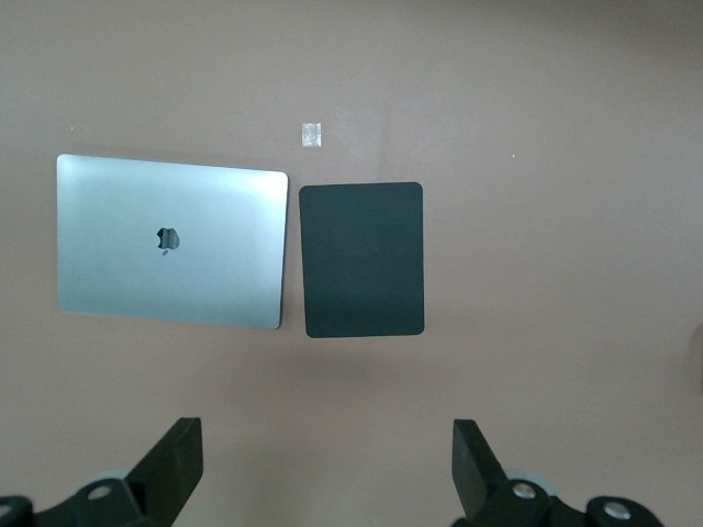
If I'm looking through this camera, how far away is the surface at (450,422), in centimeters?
61.0 cm.
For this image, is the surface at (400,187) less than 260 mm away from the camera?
No.
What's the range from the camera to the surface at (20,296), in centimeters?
58.7 cm.
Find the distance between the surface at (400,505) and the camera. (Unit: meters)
0.630 m.
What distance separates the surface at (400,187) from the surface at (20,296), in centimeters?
54.6 cm.
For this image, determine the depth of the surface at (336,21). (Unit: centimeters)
53.3 cm.
